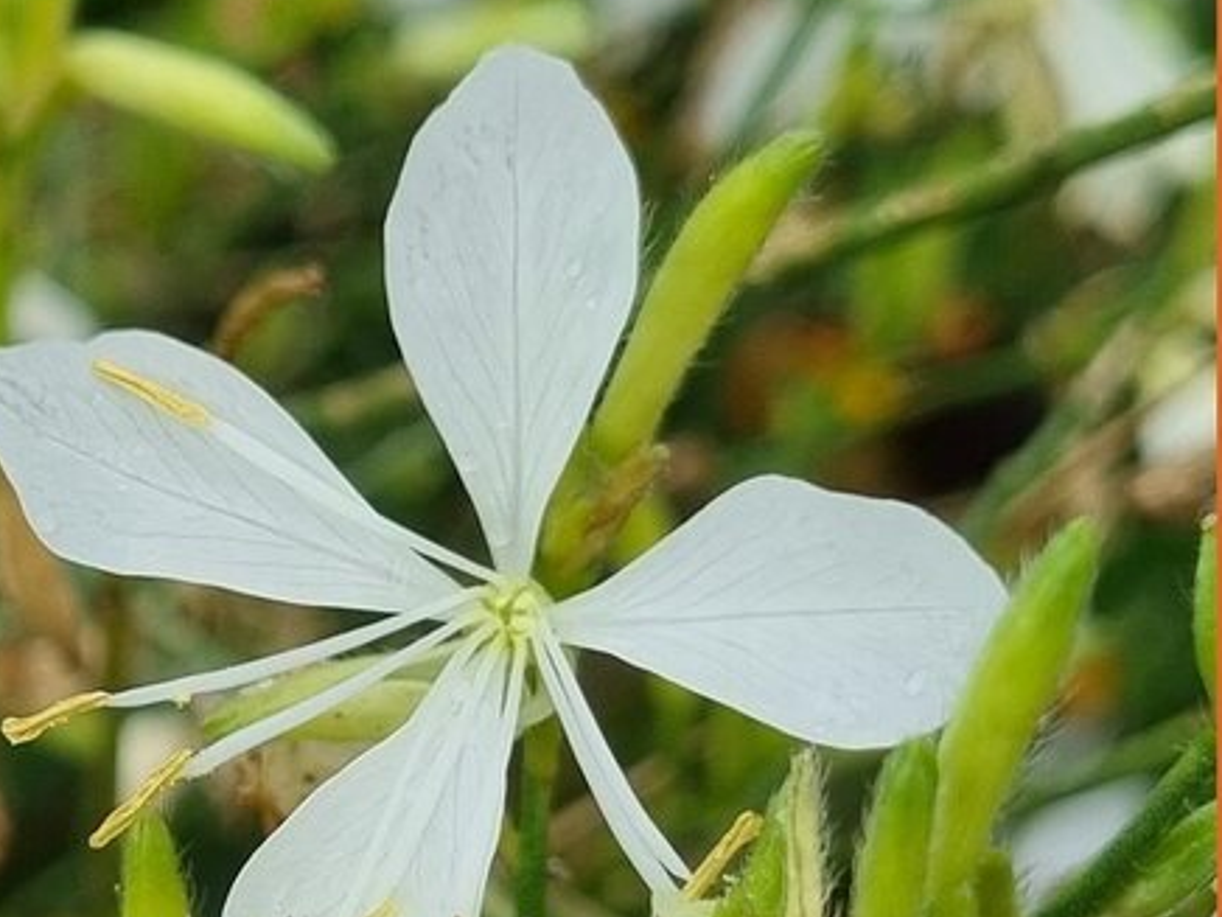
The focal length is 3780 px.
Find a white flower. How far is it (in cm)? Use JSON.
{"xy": [508, 436], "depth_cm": 10.3}
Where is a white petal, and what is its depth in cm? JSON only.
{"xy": [514, 279], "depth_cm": 10.2}
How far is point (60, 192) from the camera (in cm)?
17.1
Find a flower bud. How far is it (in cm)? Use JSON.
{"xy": [696, 290], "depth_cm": 10.0}
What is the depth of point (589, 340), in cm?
10.1
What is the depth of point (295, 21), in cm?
16.4
